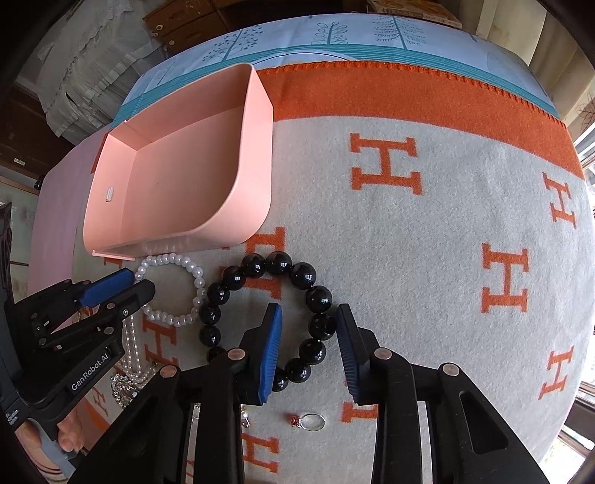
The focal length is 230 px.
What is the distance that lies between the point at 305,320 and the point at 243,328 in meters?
0.042

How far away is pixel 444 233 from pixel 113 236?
28.2 centimetres

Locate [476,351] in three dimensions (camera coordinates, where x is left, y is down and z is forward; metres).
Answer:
(-0.109, 0.062, 0.108)

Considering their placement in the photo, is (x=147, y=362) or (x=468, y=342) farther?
(x=147, y=362)

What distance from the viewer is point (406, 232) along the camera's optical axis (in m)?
0.127

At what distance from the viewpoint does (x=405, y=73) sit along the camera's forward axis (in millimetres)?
139

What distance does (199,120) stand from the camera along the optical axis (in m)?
0.168

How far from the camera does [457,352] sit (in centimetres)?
11.2

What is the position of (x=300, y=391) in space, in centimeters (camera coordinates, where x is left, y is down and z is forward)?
(0.4, 8.7, 12.8)

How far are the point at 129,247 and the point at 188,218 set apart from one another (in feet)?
0.172

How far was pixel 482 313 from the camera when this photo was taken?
0.111 meters

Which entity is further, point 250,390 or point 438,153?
point 438,153

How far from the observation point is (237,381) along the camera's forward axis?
0.065 meters

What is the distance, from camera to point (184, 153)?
168 mm

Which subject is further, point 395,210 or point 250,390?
point 395,210

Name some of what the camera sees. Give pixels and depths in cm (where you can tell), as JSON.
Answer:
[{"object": "black bead bracelet", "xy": [261, 298]}, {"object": "red stone", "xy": [295, 421], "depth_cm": 12.5}]

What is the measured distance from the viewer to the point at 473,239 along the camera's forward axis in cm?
11.8

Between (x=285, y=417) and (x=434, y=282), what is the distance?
0.431 feet
